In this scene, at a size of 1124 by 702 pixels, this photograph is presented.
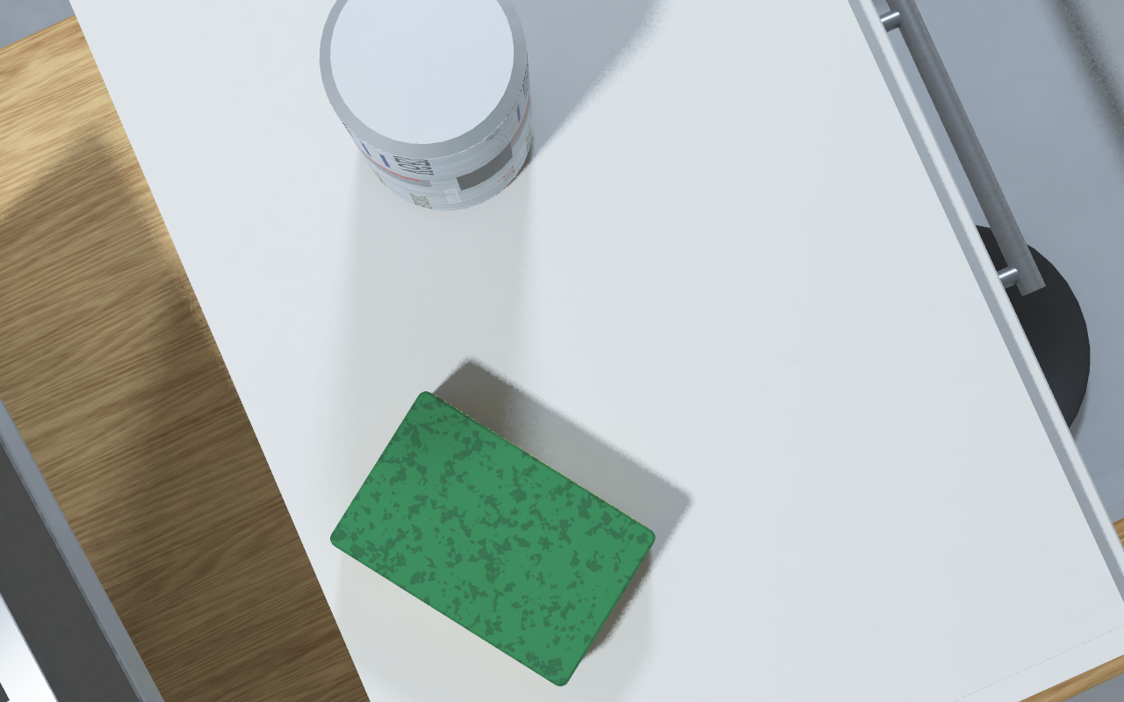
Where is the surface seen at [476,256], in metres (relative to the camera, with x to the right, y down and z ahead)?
(-0.033, -0.036, 0.681)

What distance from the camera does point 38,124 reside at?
1.012m

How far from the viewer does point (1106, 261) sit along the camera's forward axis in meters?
0.993

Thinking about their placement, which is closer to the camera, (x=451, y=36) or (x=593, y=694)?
(x=451, y=36)

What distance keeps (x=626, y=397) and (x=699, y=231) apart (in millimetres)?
70

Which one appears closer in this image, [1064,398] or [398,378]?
[398,378]

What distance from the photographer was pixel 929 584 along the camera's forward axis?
0.673 metres

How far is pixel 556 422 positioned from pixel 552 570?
66 millimetres

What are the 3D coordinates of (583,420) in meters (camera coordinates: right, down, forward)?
(0.008, 0.026, 0.677)

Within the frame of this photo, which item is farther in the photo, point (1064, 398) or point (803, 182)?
point (1064, 398)

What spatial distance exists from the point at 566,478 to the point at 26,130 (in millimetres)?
511

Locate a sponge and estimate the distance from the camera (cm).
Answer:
(493, 538), 63.7 cm

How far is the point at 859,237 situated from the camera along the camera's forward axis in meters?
0.682

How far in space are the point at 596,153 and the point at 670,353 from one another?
0.082m

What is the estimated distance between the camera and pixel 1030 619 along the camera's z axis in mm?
672

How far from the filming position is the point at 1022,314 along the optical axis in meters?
0.985

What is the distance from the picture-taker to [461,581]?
636mm

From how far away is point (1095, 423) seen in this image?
0.987 metres
